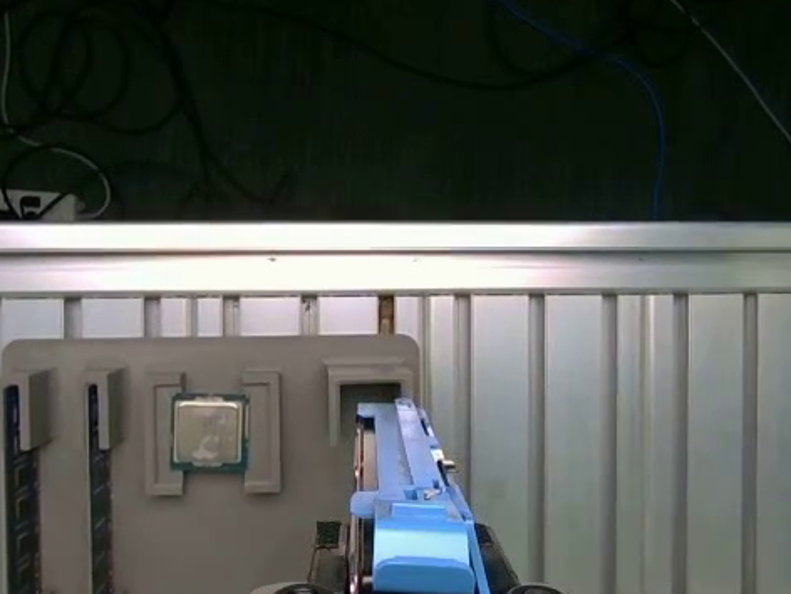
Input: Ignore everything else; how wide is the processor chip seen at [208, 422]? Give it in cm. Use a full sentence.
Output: The processor chip seen at [208, 422] is roughly 3.4 cm across.
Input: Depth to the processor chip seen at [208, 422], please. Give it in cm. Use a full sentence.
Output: Looking through the camera, the processor chip seen at [208, 422] is about 31.7 cm away.
